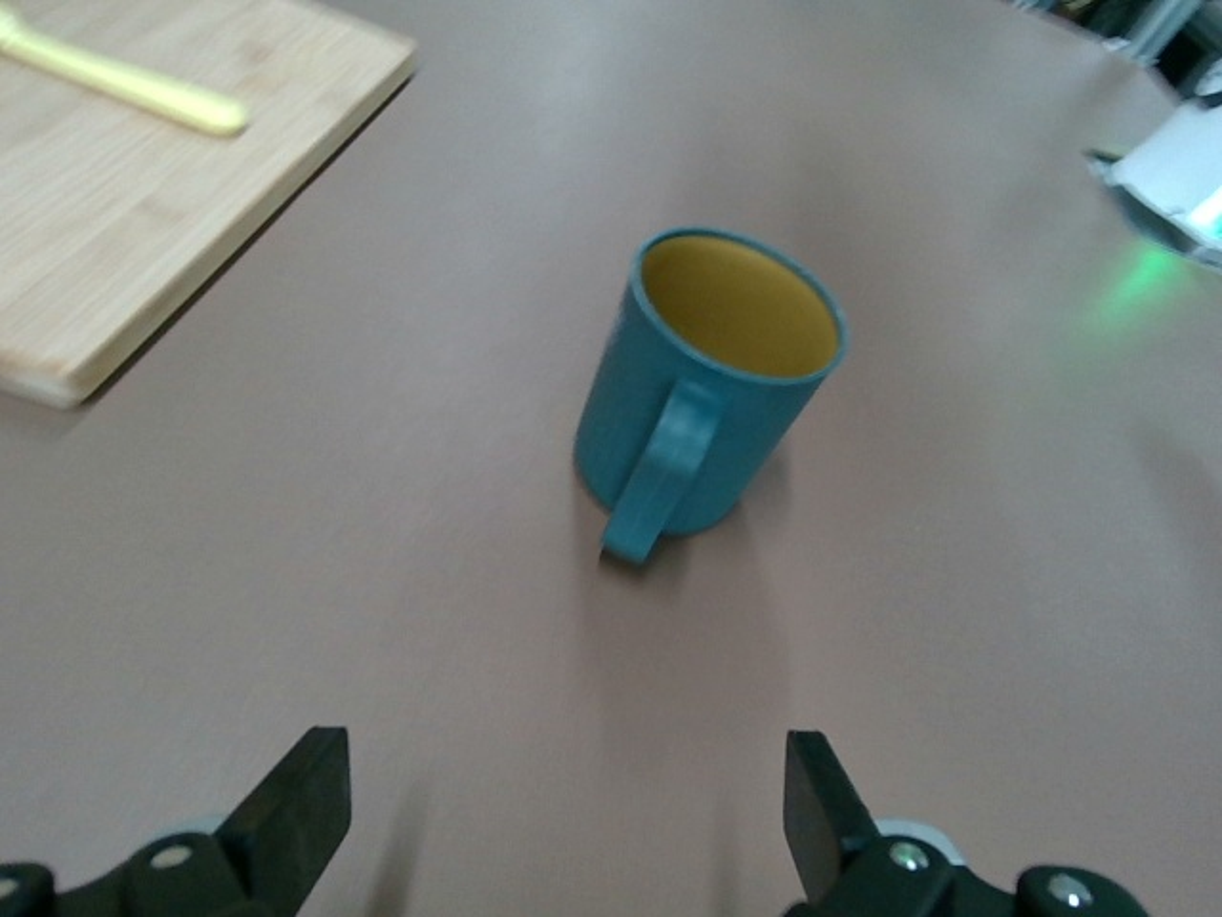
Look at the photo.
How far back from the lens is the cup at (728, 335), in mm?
305 mm.

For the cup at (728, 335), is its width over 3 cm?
Yes.

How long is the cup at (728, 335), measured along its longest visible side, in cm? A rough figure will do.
12 cm.

